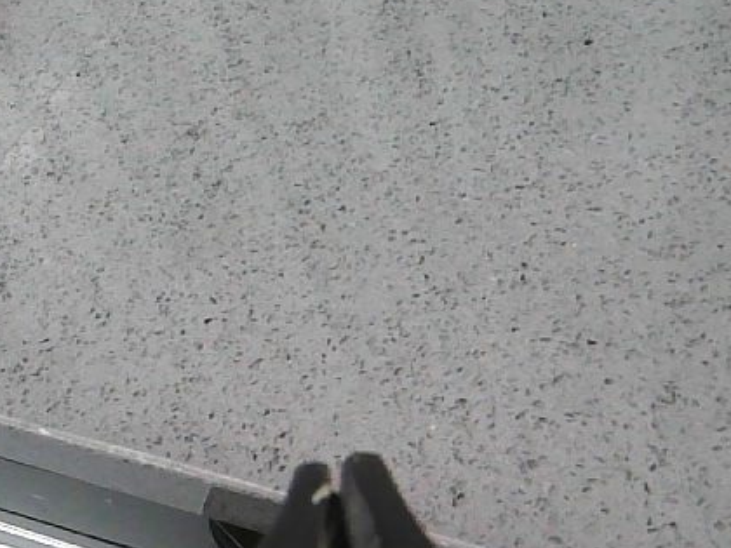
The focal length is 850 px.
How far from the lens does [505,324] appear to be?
0.923 feet

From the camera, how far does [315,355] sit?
0.287 m

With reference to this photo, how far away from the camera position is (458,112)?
0.347 metres

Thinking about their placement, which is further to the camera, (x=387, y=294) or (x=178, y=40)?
(x=178, y=40)

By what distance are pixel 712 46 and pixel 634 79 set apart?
0.109 ft

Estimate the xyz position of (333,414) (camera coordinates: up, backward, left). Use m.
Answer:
(-0.045, -0.272, 0.010)

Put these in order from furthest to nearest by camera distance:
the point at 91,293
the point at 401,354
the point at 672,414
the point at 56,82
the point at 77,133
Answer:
the point at 56,82, the point at 77,133, the point at 91,293, the point at 401,354, the point at 672,414

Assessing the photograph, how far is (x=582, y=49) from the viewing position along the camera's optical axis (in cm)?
35.5

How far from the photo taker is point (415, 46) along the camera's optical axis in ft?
1.240

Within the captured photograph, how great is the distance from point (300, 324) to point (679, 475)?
5.07 inches

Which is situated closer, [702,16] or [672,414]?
[672,414]

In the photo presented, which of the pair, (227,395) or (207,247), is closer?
(227,395)

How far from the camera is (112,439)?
282 mm

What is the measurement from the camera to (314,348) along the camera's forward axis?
28.9 centimetres

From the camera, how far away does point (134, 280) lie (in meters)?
0.324

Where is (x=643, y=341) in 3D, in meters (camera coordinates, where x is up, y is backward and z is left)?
(-0.021, -0.268, -0.085)

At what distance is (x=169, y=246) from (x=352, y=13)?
0.485 ft

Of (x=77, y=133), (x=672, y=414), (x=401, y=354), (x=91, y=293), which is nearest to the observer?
(x=672, y=414)

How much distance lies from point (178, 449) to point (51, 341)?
7.4 centimetres

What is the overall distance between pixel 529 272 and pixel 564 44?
11.8cm

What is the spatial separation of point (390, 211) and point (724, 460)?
14.2 cm

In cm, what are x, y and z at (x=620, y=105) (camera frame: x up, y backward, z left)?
(6.4, -33.2, -9.7)

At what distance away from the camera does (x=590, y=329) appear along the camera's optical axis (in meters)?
0.274
